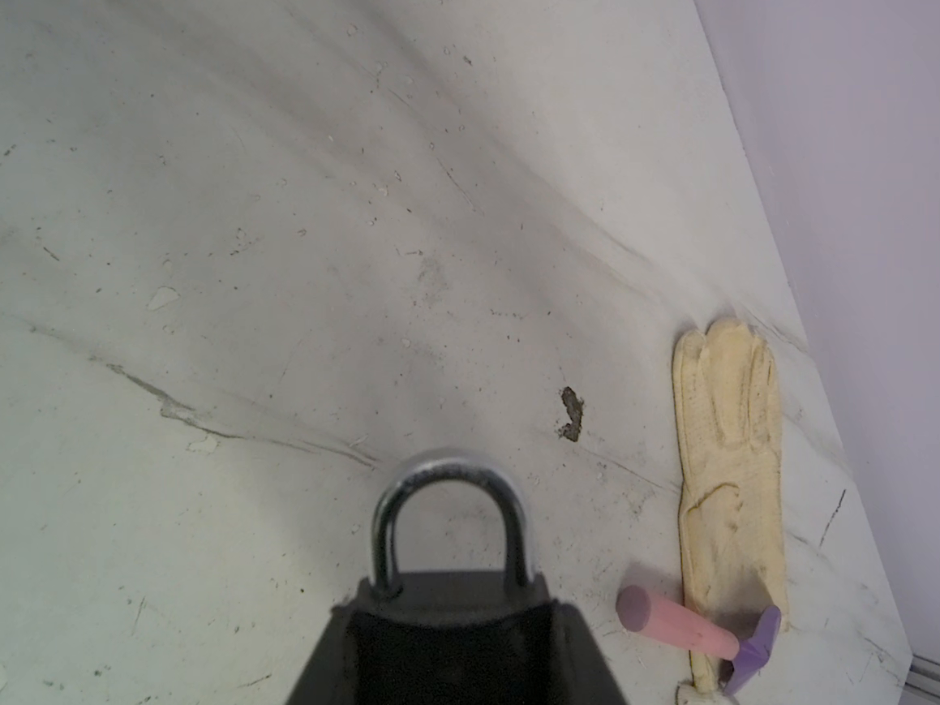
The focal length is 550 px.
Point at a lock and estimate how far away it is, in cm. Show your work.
Location: (452, 634)
Edges: (355, 610), (552, 616)
Span in the image = √((552 - 355)² + (616 - 610)²) = 197 px
True span ≈ 3.1 cm
Depth = focal length · true span / span in the image = 550 · 3.1 / 197 = 8.7 cm
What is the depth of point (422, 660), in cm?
8.3
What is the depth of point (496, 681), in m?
0.083
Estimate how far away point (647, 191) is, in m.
0.378
